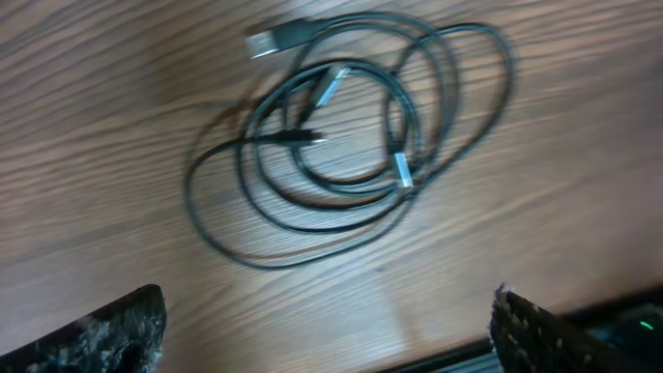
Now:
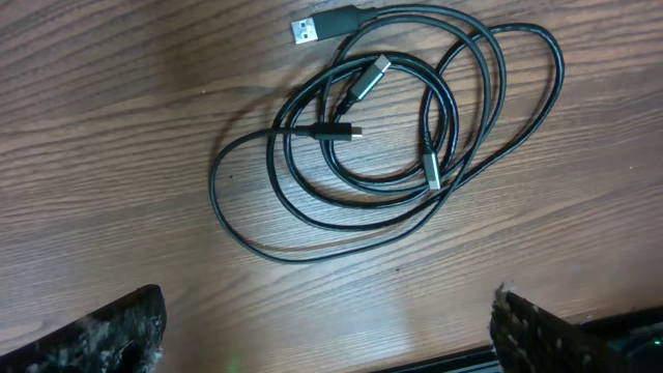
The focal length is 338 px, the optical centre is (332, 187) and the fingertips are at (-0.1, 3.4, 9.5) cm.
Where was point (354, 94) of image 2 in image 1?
[313, 101]
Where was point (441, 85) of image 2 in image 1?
[396, 87]
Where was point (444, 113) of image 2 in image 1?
[405, 113]
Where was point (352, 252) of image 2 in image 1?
[333, 254]
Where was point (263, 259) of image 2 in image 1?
[246, 268]
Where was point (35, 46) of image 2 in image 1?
[6, 75]
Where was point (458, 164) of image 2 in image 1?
[426, 161]
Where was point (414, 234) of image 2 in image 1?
[392, 233]
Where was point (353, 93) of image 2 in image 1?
[312, 101]
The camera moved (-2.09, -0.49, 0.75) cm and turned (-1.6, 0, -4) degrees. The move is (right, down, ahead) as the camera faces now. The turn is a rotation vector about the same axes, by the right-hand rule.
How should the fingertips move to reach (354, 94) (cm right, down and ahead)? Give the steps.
In image 1: (313, 101)
Lens distortion: small
Corrected for the turn = (313, 101) rotated by (1.6, 0, 4) degrees = (319, 90)
Parallax in x = 319 - 354 = -35 px
Pixels from centre = 319 - 332 = -13 px
Depth = (focal length · move right - pixels from centre · move ahead) / parallax = (338 · (-2.09) - (-13) · 0.75) / (-35) = (-706.42 - (-9.75)) / (-35) = -696.67 / (-35) = 19.9 cm
Right of the camera = (x - centre x) · depth / focal length = (354 - 332) · 19.9 / 338 = 1.3 cm
Down from the camera = (y - centre y) · depth / focal length = (94 - 187) · 19.9 / 338 = -5.5 cm
Offset = (right, down, depth) - fingertips = (1.3, -5.5, 19.9) - (-0.1, 3.4, 9.5) = (1.4, -8.9, 10.4) cm
Would the fingertips close on that exact spot? no
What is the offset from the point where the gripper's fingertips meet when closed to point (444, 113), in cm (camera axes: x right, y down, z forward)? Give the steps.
In image 1: (405, 113)
Lens distortion: small
Corrected for the turn = (405, 113) rotated by (1.6, 0, 4) degrees = (411, 108)
Parallax in x = 411 - 444 = -33 px
Pixels from centre = 411 - 332 = 79 px
Depth = (focal length · move right - pixels from centre · move ahead) / parallax = (338 · (-2.09) - 79 · 0.75) / (-33) = (-706.42 - 59.25) / (-33) = -765.67 / (-33) = 23.2 cm
Right of the camera = (x - centre x) · depth / focal length = (444 - 332) · 23.2 / 338 = 7.7 cm
Down from the camera = (y - centre y) · depth / focal length = (113 - 187) · 23.2 / 338 = -5.1 cm
Offset = (right, down, depth) - fingertips = (7.7, -5.1, 23.2) - (-0.1, 3.4, 9.5) = (7.8, -8.5, 13.7) cm
Would the fingertips close on that exact spot? no
